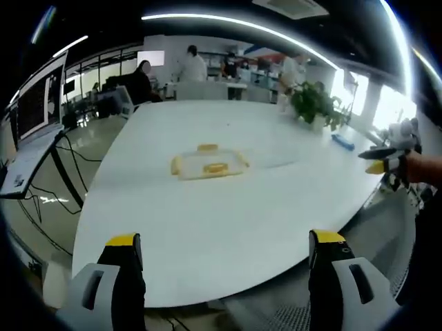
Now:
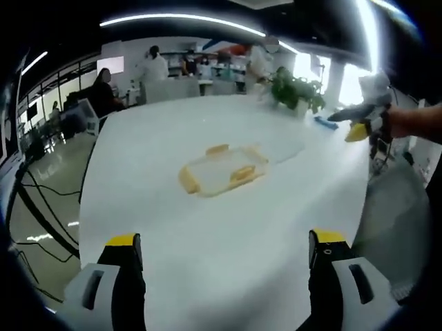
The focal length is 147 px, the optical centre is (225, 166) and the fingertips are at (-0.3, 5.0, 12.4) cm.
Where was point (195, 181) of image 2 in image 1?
[178, 167]
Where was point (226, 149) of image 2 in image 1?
[215, 148]
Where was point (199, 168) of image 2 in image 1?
[188, 159]
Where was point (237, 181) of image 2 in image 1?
[209, 173]
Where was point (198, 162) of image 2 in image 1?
[190, 155]
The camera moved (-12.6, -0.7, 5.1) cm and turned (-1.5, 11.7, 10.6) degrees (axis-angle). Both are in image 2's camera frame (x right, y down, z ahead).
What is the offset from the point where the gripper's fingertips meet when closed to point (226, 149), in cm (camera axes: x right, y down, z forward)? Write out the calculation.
In image 1: (215, 148)
Lens distortion: small
With the camera's turn undone = (215, 148) rotated by (1.5, -11.7, -10.6) degrees = (180, 148)
Disparity in x = 180 - 226 = -46 px
Pixels from centre = 180 - 225 = -45 px
Depth = (focal length * move right - pixels from centre * move ahead) / disparity = (147 * (-12.6) - (-45) * 5.1) / (-46) = (-1852.2 - (-229.5)) / (-46) = -1622.7 / (-46) = 35.3 cm
Right of the camera = (x - centre x) * depth / focal length = (226 - 225) * 35.3 / 147 = 0.2 cm
Down from the camera = (y - centre y) * depth / focal length = (149 - 166) * 35.3 / 147 = -4.1 cm
From the fingertips = (right, down, depth) - fingertips = (0.2, -4.1, 35.3) - (-0.3, 5.0, 12.4) = (0.5, -9.1, 22.9) cm
Would closing now pinch that exact spot? no
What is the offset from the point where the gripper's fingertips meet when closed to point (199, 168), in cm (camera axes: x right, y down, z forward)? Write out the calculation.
In image 1: (188, 159)
Lens distortion: small
With the camera's turn undone = (188, 159) rotated by (1.5, -11.7, -10.6) degrees = (153, 165)
Disparity in x = 153 - 199 = -46 px
Pixels from centre = 153 - 225 = -72 px
Depth = (focal length * move right - pixels from centre * move ahead) / disparity = (147 * (-12.6) - (-72) * 5.1) / (-46) = (-1852.2 - (-367.2)) / (-46) = -1485 / (-46) = 32.3 cm
Right of the camera ≈ -5.8 cm
Down from the camera ≈ 0.6 cm
From the fingertips = (right, down, depth) - fingertips = (-5.8, 0.6, 32.3) - (-0.3, 5.0, 12.4) = (-5.5, -4.4, 19.9) cm
Would closing now pinch that exact spot? no
